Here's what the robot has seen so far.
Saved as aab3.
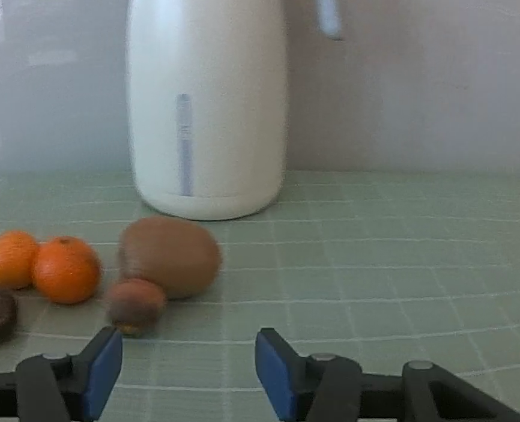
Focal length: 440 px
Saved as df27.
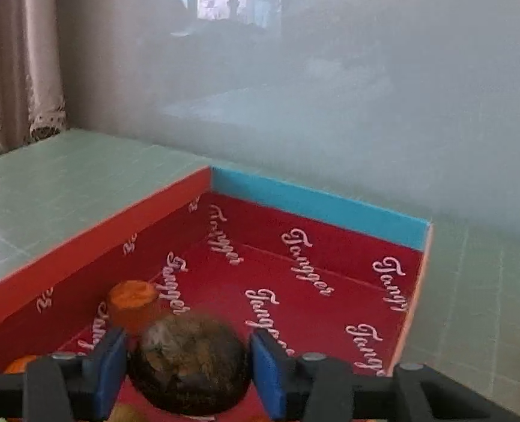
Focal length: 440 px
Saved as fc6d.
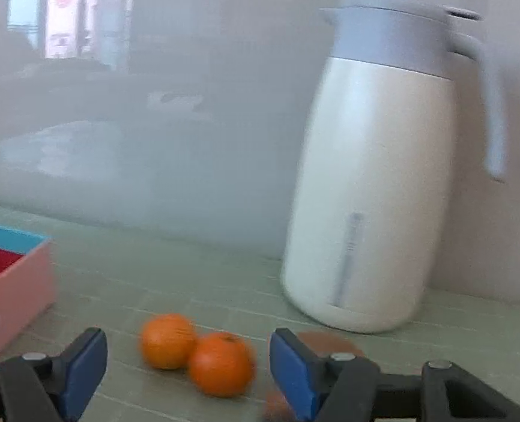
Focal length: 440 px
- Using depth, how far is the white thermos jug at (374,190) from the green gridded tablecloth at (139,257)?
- 242 mm
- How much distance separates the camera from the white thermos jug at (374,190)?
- 324 mm
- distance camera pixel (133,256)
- 440 mm
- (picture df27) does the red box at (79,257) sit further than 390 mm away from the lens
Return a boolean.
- false
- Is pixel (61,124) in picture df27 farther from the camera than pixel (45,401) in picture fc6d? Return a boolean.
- true
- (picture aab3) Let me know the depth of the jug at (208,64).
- 302 mm
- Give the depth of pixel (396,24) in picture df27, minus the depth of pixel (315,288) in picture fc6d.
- 55 mm
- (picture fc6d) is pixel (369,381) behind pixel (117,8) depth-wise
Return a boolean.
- false
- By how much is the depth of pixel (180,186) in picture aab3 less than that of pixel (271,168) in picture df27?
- 205 mm
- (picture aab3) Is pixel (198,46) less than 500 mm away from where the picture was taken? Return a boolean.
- true
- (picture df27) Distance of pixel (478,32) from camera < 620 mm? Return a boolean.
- true
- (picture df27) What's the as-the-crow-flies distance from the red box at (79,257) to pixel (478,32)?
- 400 mm
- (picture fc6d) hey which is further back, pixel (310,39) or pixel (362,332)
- pixel (310,39)
